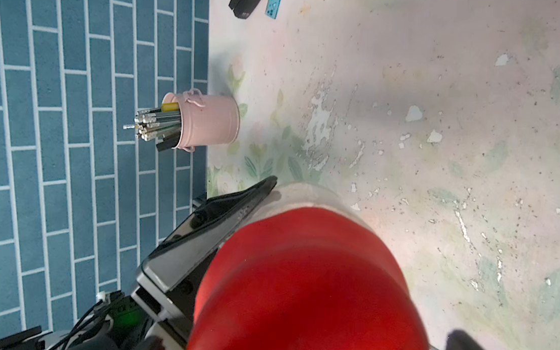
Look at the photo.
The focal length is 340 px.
Input: Next, the distance between the point at x=220, y=9 and the point at x=65, y=160. (in m) Tell me briefly.
Output: Looks like 0.394 meters.
Input: Is the point at x=220, y=9 located more distant from the camera compared to the point at x=492, y=282? True or false?
Output: True.
Input: What is the distance between the camera and the point at x=63, y=133 (m)? Tell me briefly.
Output: 0.635 meters, roughly.
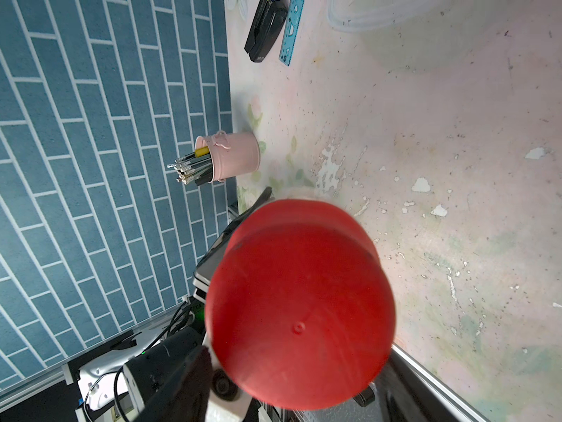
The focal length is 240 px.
Input: Next, the distance between the point at x=180, y=75 and the point at x=4, y=396. (in m) Tell me briefly.
Output: Looks like 0.823 meters.
Input: Is the point at x=363, y=85 located more distant from the camera compared to the point at x=4, y=396? True or false?
Output: False.
Input: What is the distance between the camera and the point at x=554, y=311 (m)? Tell me briefly.
Output: 0.222 meters, roughly.
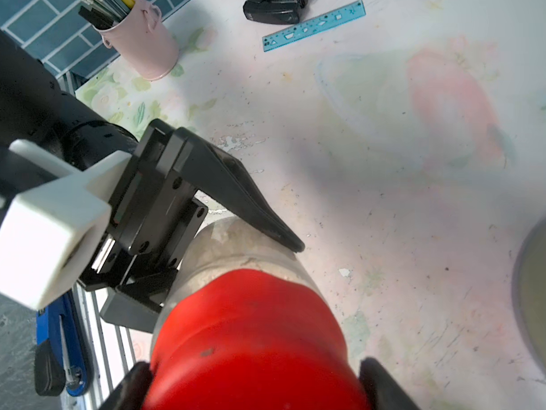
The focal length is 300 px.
Input: Next, the distance between the point at x=518, y=146 and the point at x=290, y=250. (in m) Tell me briefly.
Output: Looks like 0.347 meters.
Input: Is the point at x=444, y=107 located more distant from the camera compared to the point at x=12, y=53? True or false?
Output: True.
Input: What is the distance between the camera and the point at x=428, y=175 (m)? Tell me briefly.
Output: 0.379 meters, roughly.
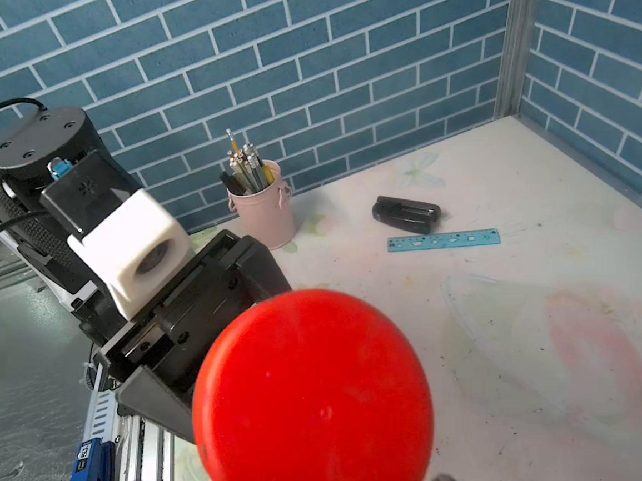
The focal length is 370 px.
Input: Next, the distance between the point at x=581, y=294 and the point at x=580, y=407. (in m) Tell me briefly.
Output: Looks like 0.148 meters.
Input: Is the point at x=581, y=294 located more distant from the camera compared to the point at x=430, y=253? True or false?
Output: False.
Input: What is the distance between the camera and the point at x=239, y=189 (m)? Tell me briefly.
Output: 0.608 meters, roughly.
